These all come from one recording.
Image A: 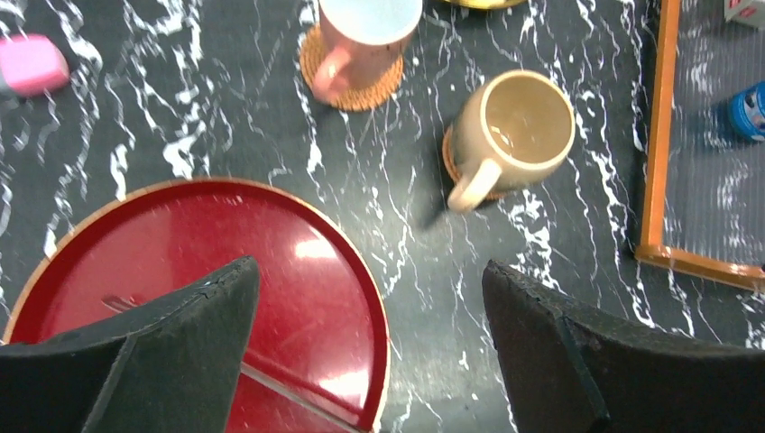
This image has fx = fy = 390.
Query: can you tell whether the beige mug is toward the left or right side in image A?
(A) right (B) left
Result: A
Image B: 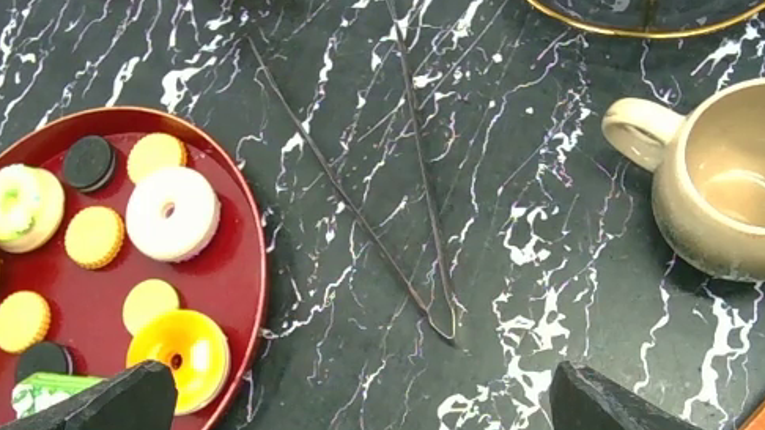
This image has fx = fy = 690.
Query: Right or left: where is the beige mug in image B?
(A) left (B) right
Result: B
